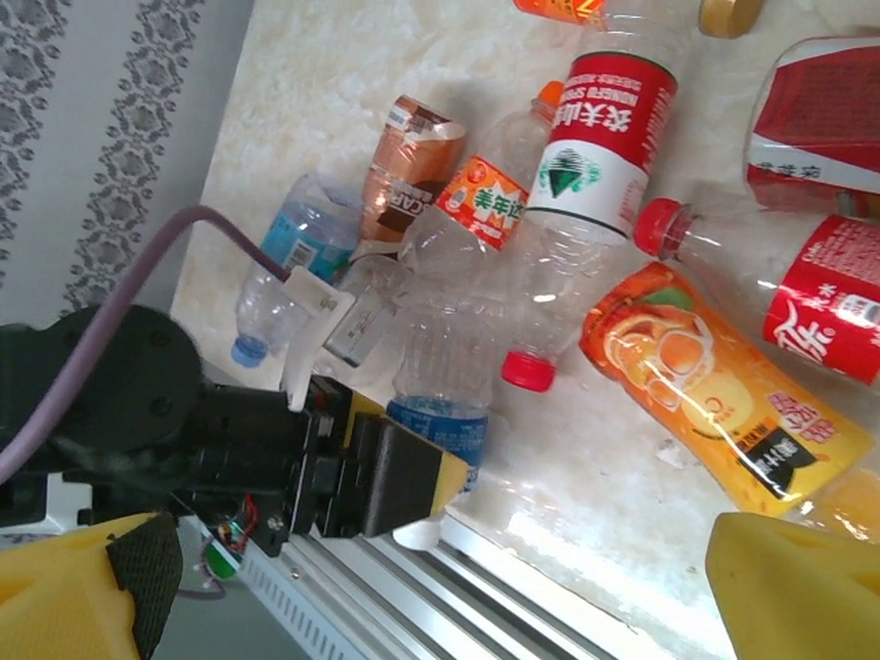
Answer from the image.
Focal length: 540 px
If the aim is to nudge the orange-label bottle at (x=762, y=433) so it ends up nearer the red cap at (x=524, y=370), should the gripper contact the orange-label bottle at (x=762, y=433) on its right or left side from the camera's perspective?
right
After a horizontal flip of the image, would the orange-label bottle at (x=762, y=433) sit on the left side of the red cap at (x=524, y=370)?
yes
